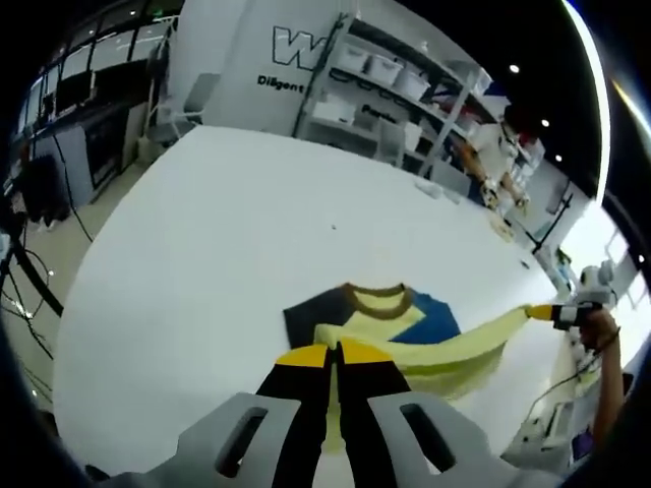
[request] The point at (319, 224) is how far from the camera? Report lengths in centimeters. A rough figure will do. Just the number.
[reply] 45
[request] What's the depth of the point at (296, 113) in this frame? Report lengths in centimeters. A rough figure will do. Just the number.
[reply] 213
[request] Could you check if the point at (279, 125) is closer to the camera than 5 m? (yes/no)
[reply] yes
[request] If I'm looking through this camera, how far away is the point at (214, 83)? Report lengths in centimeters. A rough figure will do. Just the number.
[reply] 122
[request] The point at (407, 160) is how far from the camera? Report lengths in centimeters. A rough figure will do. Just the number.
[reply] 261
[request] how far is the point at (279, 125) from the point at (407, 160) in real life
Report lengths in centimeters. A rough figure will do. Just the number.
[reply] 169
